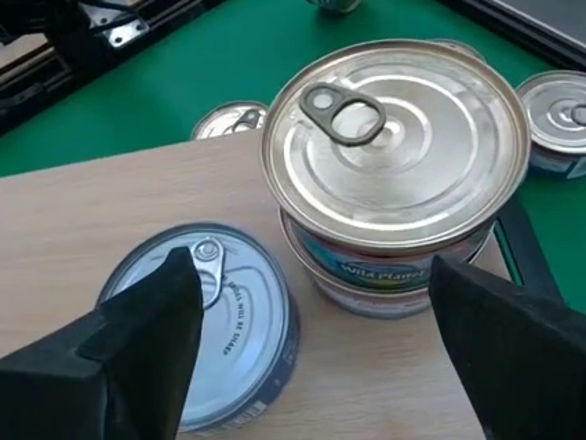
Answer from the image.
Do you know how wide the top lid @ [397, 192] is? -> My estimate is 83 mm.
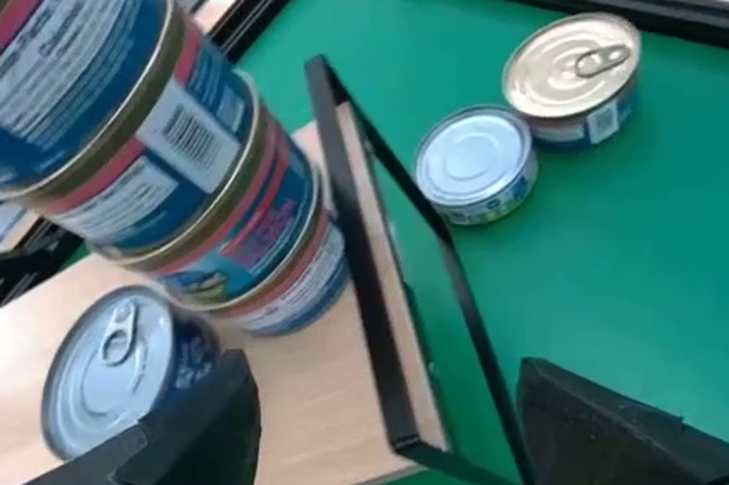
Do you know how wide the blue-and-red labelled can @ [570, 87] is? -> My estimate is 84 mm.
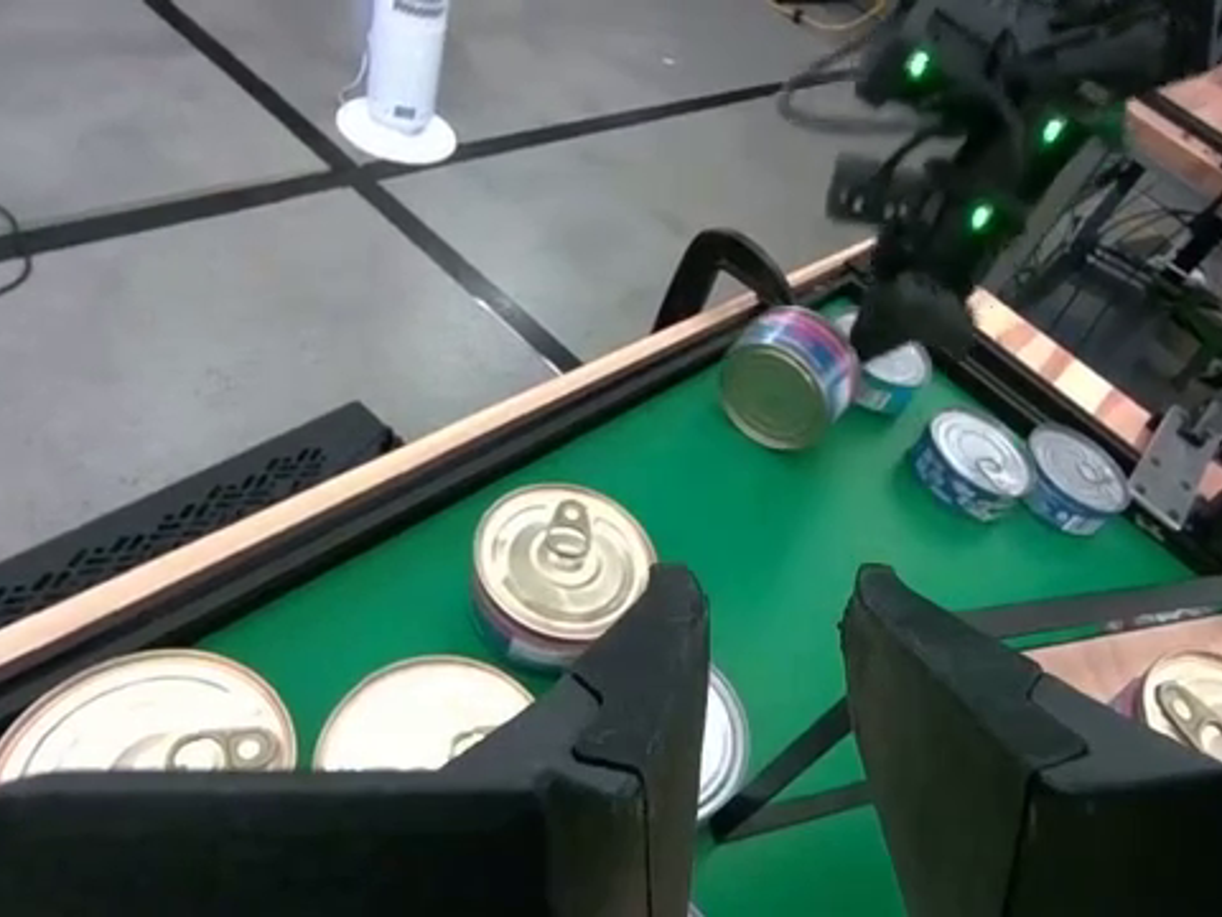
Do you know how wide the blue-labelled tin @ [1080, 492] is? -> My estimate is 77 mm.
